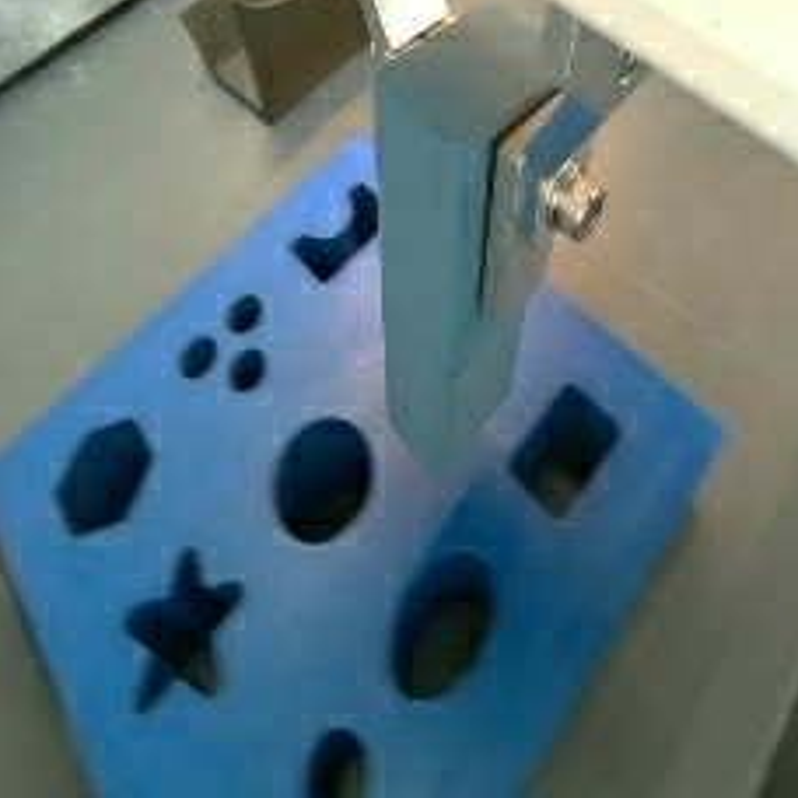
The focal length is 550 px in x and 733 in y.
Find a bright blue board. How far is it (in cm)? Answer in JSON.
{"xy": [306, 638], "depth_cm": 19.8}
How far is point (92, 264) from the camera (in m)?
0.37
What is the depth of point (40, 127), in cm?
44.5
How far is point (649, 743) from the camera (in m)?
0.22
